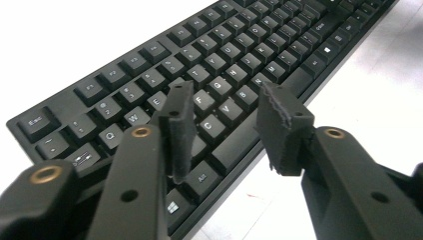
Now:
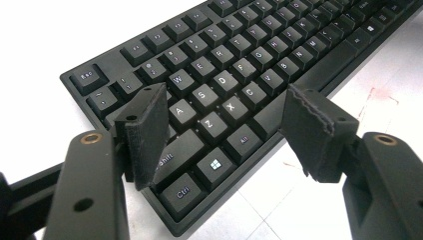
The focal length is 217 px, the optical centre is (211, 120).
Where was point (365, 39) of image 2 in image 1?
[322, 61]
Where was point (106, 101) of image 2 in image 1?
[56, 148]
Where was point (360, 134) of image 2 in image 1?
hidden
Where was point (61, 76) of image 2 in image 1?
[7, 123]
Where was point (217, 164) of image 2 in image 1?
[175, 207]
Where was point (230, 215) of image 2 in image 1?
out of view
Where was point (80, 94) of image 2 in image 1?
[28, 141]
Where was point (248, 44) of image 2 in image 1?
[207, 75]
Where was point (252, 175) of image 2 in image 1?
[215, 211]
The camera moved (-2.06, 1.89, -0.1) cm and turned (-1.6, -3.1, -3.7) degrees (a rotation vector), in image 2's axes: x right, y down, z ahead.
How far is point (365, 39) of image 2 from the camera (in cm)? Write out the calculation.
Same point in image 1: (322, 61)
Lens distortion: small
Without the rotation = (322, 61) rotated by (1.6, 3.1, 3.7) degrees = (342, 61)
Disparity in x = 342 - 365 = -23 px
Pixels from centre = 342 - 211 = 131 px
Depth = (focal length * move right - pixels from centre * move ahead) / disparity = (217 * (-2.06) - 131 * (-0.1)) / (-23) = (-447.02 - (-13.1)) / (-23) = -433.92 / (-23) = 18.9 cm
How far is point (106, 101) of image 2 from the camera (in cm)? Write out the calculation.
Same point in image 1: (56, 148)
Lens distortion: small
Without the rotation = (56, 148) rotated by (1.6, 3.1, 3.7) degrees = (72, 132)
Disparity in x = 72 - 106 = -34 px
Pixels from centre = 72 - 211 = -139 px
Depth = (focal length * move right - pixels from centre * move ahead) / disparity = (217 * (-2.06) - (-139) * (-0.1)) / (-34) = (-447.02 - 13.9) / (-34) = -460.92 / (-34) = 13.6 cm
